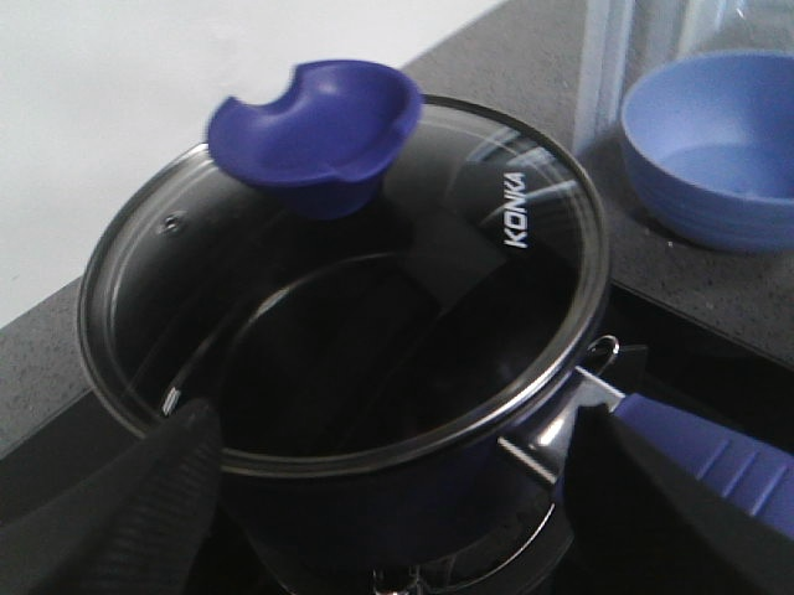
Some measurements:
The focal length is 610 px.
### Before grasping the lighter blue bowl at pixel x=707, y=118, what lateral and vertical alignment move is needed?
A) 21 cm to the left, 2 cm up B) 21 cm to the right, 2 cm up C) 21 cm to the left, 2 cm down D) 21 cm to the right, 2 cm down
B

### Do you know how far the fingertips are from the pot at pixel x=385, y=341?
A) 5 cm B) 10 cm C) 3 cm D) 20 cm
A

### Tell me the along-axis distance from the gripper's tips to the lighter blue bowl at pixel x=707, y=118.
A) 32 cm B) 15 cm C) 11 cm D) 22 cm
A

